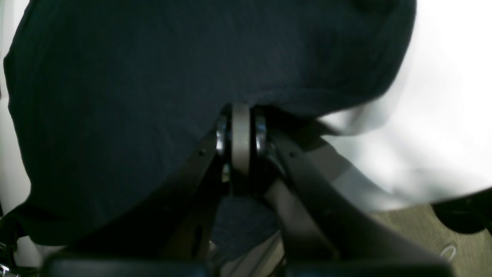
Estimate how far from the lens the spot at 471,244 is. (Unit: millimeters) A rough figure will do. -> 685
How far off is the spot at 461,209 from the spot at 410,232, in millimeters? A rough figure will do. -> 177
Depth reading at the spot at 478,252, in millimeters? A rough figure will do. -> 678
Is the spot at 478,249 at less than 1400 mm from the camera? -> Yes
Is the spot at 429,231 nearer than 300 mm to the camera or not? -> No
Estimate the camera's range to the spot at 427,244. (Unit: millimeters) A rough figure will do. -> 742
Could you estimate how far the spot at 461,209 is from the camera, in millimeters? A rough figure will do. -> 669
